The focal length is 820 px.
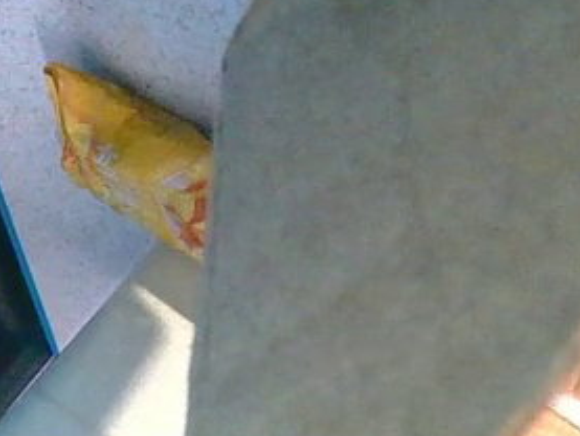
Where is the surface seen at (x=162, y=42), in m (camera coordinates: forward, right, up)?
(0.434, -0.067, 0.090)

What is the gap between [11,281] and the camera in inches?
31.35

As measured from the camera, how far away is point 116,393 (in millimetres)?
475

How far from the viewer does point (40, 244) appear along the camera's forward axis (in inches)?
27.67

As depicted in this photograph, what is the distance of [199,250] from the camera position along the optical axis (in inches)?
19.96

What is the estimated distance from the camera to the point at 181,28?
41.9cm

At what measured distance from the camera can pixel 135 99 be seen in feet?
1.511

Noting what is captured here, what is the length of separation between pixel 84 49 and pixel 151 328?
0.562ft

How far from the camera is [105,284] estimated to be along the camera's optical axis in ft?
2.259

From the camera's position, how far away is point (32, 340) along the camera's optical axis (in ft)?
2.917

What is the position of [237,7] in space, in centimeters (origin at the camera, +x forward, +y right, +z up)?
(39.0, -2.5, 9.6)

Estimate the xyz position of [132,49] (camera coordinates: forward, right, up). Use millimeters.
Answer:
(449, -85, 90)

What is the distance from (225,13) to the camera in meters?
0.396
